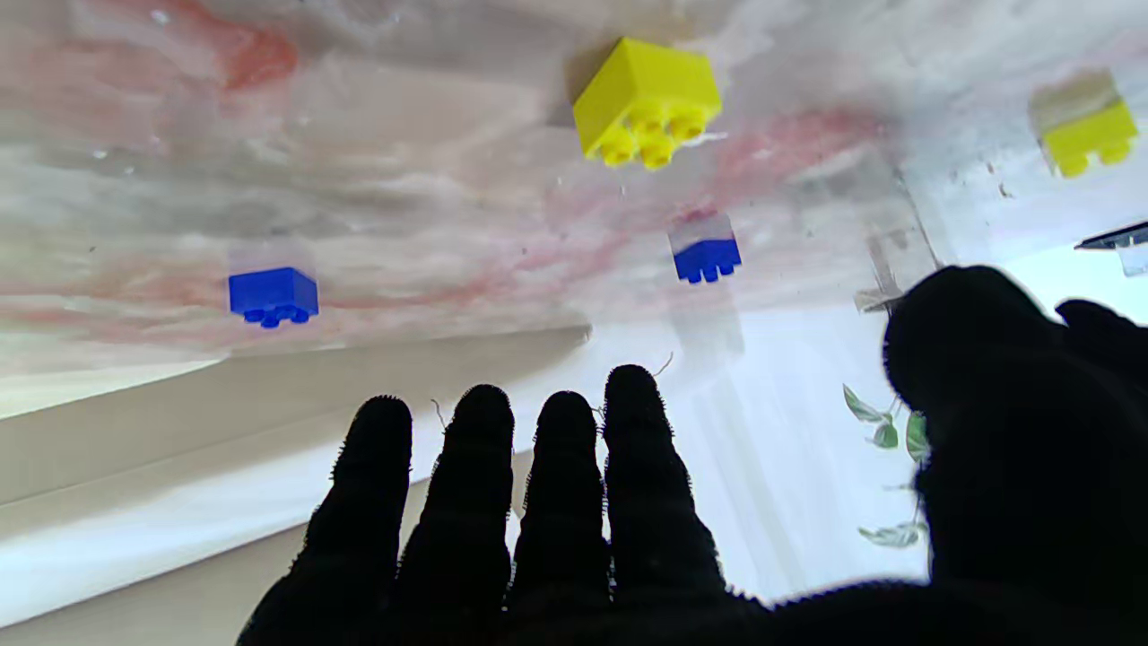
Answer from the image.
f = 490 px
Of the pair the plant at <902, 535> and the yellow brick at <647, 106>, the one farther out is the plant.
